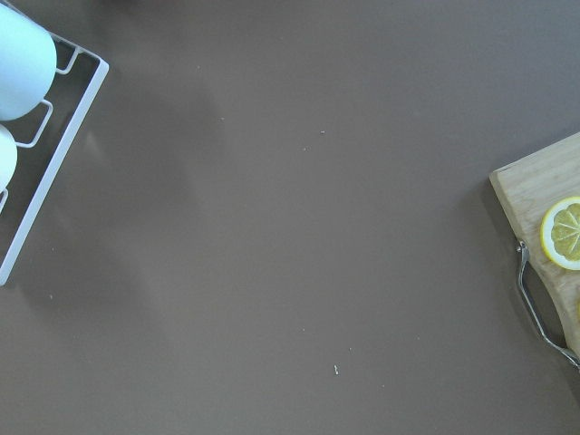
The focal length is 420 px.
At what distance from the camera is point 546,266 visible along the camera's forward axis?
13.45 inches

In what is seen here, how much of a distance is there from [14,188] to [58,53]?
130mm

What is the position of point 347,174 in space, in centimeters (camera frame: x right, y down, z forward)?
(5.0, -4.0, 36.9)

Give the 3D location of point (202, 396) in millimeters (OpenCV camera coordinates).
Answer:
(-77, 155, 369)

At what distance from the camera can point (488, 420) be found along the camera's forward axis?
355 millimetres

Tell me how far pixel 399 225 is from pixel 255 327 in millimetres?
154

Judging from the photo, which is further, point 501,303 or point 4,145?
point 501,303

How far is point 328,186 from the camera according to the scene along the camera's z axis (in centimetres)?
37.0

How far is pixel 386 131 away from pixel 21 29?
0.932 feet

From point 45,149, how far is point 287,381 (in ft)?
0.990

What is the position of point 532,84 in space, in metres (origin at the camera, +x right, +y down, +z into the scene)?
(0.209, -0.117, 0.363)

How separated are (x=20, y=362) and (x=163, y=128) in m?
0.248

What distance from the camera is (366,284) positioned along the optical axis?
36.5 centimetres

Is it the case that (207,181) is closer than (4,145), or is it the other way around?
(4,145)

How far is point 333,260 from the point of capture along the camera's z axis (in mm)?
367

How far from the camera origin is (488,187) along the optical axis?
0.362 m

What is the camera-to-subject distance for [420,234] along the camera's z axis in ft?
1.194

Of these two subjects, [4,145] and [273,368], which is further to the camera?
[273,368]

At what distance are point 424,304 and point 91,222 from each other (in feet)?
0.996

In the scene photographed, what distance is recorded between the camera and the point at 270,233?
37.1 cm

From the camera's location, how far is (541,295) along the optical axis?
1.166 feet
